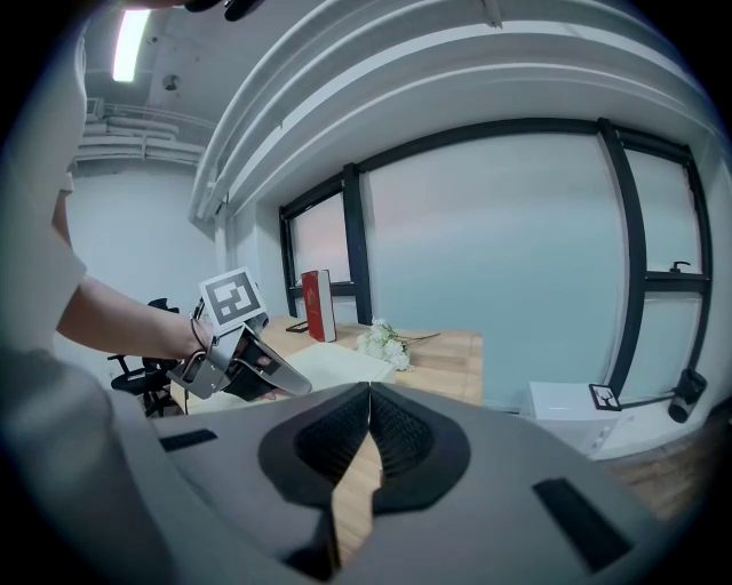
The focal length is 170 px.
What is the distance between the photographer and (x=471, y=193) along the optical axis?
30.80 inches

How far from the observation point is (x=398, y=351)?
38.9 centimetres

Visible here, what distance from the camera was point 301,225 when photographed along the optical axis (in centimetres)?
152.7

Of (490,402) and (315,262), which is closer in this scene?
(490,402)

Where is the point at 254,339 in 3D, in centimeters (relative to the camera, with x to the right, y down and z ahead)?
(-13.5, 5.1, 17.8)

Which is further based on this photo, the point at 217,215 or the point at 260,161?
the point at 217,215

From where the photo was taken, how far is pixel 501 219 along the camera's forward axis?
0.73 metres

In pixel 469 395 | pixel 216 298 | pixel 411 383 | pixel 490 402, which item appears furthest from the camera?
pixel 490 402

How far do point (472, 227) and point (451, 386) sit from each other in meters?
0.85

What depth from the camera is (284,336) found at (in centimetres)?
74.5

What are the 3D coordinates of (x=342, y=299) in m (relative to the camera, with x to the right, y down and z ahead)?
(-0.218, 0.030, 1.361)

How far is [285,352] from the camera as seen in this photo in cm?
55.9

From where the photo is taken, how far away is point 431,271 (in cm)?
98.3

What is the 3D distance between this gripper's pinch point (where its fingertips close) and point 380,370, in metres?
0.22

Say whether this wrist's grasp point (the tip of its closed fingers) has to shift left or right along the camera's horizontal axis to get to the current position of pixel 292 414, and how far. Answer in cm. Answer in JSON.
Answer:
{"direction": "left", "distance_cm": 2.7}

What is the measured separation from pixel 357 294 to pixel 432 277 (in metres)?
0.51

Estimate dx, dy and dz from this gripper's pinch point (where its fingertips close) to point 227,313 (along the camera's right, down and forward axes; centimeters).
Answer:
(-15.0, -3.4, 5.2)

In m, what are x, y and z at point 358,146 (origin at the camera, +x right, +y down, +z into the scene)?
(-0.072, -0.944, 0.892)

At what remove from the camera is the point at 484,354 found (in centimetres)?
87.7

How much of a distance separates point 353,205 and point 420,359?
3.456 ft

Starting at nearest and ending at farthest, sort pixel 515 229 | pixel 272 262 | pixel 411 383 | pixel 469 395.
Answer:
pixel 469 395 → pixel 411 383 → pixel 515 229 → pixel 272 262

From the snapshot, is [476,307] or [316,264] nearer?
[476,307]

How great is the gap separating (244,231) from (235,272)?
1.96 meters

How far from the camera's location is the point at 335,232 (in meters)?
1.31

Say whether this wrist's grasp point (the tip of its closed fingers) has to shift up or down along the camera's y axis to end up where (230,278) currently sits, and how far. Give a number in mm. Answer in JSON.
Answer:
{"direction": "up", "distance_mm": 74}

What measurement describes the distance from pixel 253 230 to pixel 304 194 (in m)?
0.61

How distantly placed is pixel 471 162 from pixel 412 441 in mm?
1192
